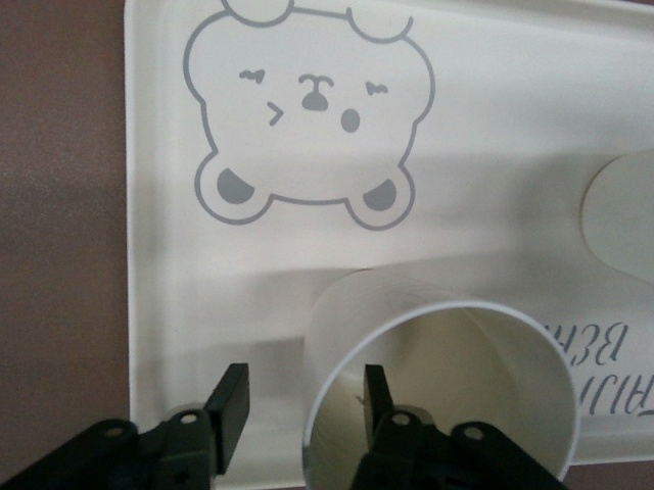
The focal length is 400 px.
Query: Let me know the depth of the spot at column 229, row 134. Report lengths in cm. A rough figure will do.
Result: Approx. 16cm
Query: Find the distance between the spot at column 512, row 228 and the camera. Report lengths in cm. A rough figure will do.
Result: Approx. 19cm
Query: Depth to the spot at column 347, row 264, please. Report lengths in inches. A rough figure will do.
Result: Approx. 7in
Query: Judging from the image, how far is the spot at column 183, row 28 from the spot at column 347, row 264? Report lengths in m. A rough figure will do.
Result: Approx. 0.12m
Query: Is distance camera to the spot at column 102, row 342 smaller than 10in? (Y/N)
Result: Y
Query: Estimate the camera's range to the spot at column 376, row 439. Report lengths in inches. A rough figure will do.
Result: Approx. 4in
